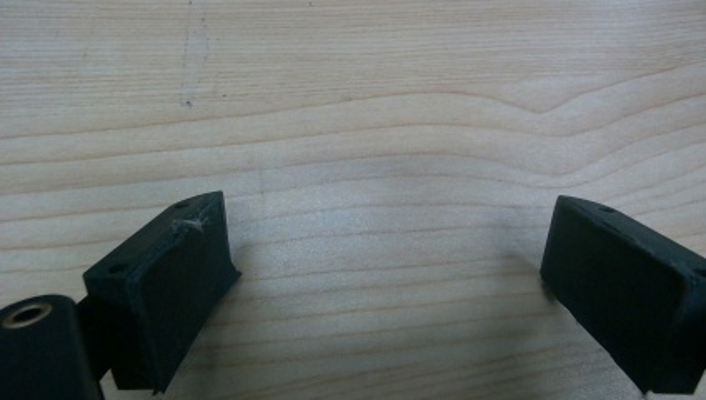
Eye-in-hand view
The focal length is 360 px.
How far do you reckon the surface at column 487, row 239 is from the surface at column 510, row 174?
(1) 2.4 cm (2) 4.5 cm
1
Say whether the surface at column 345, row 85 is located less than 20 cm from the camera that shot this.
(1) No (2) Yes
2
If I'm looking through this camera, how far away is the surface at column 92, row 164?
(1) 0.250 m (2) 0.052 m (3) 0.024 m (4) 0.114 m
4
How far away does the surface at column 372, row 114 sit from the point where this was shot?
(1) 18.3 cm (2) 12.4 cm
2
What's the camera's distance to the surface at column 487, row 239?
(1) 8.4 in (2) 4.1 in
2
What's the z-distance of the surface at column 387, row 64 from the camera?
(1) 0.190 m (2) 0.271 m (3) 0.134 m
3
